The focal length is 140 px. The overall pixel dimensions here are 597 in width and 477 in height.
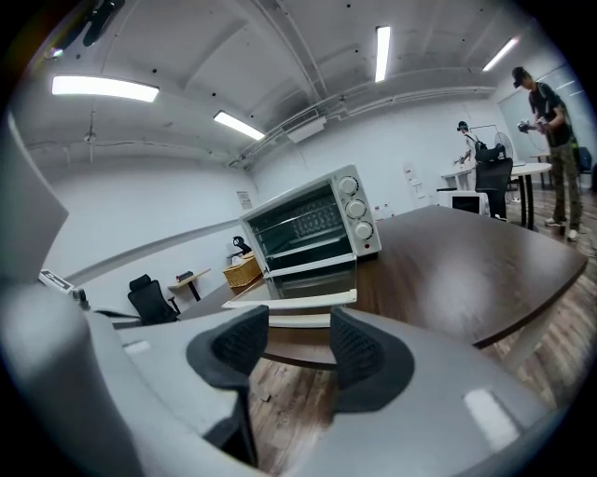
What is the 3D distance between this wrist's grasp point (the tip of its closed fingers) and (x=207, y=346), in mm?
71

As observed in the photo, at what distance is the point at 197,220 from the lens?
2.44 metres

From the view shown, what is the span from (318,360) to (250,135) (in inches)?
128.06

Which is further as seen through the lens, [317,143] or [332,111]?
[317,143]

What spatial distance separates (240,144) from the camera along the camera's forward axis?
10.305 ft

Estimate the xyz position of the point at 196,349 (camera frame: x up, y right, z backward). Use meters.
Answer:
(-0.044, -0.041, -0.039)

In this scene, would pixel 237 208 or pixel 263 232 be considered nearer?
pixel 263 232

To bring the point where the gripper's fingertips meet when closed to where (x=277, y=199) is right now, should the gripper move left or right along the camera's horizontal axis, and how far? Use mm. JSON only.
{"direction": "left", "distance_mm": 61}

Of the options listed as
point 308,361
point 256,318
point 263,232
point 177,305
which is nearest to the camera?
point 256,318

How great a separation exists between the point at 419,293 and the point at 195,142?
368.2 cm

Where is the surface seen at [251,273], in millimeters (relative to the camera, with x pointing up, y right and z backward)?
(-157, -218, -608)

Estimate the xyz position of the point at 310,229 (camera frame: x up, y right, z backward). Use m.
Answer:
(0.043, 0.050, -0.669)

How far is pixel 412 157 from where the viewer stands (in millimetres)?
2552

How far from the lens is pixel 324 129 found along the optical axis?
10.202 ft

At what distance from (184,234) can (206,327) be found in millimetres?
2980

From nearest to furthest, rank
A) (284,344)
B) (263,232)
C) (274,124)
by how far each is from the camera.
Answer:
1. (284,344)
2. (263,232)
3. (274,124)

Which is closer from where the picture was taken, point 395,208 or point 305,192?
point 305,192

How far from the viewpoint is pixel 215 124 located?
210.4cm

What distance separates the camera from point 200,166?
261.9 centimetres

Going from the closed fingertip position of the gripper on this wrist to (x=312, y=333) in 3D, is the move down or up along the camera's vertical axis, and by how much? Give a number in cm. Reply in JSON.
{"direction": "down", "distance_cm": 11.0}

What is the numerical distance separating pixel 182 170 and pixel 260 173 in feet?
7.54

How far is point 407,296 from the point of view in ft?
0.65

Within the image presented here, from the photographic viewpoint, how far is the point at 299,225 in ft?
2.18

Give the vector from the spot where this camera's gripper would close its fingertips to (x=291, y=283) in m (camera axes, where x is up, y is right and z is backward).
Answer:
(-0.089, -0.019, -0.323)

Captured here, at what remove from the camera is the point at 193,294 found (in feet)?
6.65

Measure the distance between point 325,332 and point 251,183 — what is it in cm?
459.2

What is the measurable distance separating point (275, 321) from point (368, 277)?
23.1 centimetres
